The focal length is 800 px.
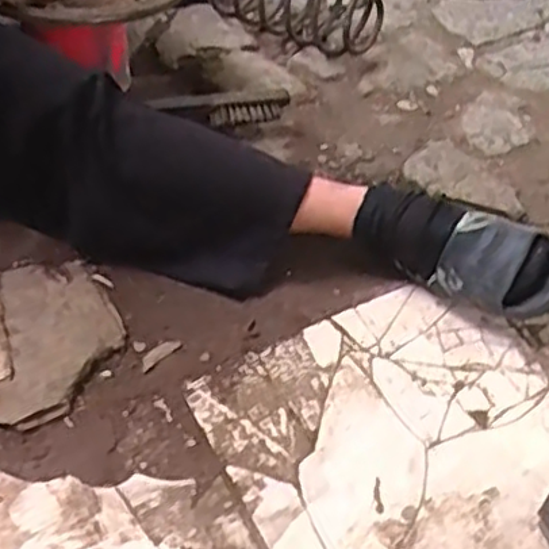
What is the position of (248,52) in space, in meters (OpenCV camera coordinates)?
(-0.045, -0.374, 1.330)

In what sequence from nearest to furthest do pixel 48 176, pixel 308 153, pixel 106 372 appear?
pixel 106 372
pixel 48 176
pixel 308 153

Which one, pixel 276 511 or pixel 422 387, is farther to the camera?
pixel 422 387

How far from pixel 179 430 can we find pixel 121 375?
0.095m

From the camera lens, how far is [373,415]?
0.888 metres

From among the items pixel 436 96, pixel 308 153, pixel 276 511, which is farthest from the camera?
pixel 436 96

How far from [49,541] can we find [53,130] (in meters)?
0.466

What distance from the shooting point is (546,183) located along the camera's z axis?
1135 mm

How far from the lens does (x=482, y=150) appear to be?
1160 mm

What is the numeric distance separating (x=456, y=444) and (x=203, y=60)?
0.785 m

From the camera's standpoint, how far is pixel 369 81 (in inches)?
51.90

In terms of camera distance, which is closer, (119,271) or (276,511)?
(276,511)

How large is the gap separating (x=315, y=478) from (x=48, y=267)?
419 millimetres

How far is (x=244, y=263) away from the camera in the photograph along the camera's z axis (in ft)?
3.253

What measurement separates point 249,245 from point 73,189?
229 mm

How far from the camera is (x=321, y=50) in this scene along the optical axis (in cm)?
136.2

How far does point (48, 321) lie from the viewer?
93.4cm

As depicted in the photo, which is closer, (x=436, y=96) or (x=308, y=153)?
(x=308, y=153)

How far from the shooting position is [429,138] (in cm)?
119.0

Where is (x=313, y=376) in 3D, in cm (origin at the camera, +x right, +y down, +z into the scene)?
(4.5, 11.7, 92.1)

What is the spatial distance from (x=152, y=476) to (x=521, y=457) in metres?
0.389

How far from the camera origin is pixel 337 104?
1.266 m

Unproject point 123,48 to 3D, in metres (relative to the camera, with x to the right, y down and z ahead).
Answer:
(-0.220, -0.331, 1.165)
